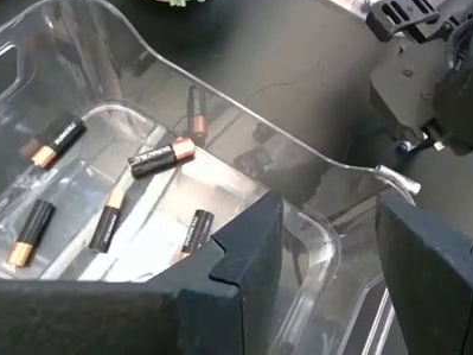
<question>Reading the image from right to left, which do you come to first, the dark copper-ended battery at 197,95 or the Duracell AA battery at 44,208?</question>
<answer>the dark copper-ended battery</answer>
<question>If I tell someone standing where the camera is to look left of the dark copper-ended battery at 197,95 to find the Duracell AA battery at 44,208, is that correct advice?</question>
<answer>yes</answer>
